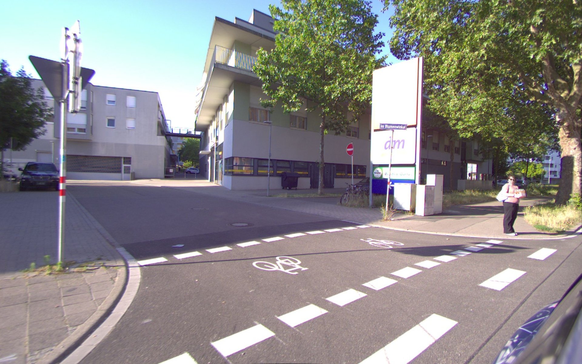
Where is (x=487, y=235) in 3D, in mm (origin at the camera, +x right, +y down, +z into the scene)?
(5392, 1480, 8111)

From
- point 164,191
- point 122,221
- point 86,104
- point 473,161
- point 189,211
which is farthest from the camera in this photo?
point 473,161

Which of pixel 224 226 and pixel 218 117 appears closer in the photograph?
pixel 224 226

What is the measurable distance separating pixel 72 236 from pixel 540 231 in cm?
1239

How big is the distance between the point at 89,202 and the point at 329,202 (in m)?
10.8

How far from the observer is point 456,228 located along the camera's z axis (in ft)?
29.1

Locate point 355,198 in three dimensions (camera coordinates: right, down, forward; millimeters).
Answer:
(3193, 882, 14009)

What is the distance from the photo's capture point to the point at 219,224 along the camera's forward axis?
27.5 ft

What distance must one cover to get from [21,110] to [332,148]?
22911mm

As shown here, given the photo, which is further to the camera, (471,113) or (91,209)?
(471,113)

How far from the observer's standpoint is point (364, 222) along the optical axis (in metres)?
9.51

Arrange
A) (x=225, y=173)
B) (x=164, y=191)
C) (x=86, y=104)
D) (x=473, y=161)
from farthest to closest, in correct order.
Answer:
(x=473, y=161)
(x=86, y=104)
(x=225, y=173)
(x=164, y=191)

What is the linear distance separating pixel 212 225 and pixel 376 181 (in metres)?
8.11

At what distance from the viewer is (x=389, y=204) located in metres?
14.0

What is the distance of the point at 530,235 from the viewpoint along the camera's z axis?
8.30m

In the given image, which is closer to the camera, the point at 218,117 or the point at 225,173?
the point at 225,173

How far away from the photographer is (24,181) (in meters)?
16.5

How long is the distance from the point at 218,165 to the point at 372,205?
20911 mm

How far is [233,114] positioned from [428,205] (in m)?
15.5

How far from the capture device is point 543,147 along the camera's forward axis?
52272 mm

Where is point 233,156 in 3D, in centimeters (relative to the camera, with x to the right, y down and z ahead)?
(-405, -160, 2263)

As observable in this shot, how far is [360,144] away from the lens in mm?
32102

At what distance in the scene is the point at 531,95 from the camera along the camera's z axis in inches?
629
